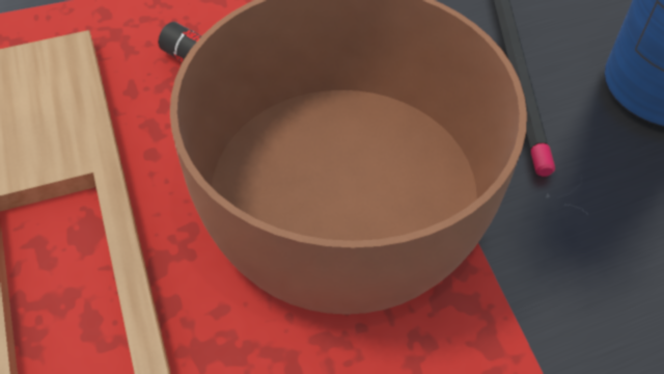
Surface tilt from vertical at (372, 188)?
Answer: 90 degrees.
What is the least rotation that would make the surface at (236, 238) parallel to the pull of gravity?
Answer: 2 degrees.
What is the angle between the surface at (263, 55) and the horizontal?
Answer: 85 degrees.
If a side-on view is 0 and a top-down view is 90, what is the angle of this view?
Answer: 54 degrees.
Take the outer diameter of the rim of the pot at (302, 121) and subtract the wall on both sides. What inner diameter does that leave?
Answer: 4 inches.
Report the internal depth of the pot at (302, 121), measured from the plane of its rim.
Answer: 2 inches.
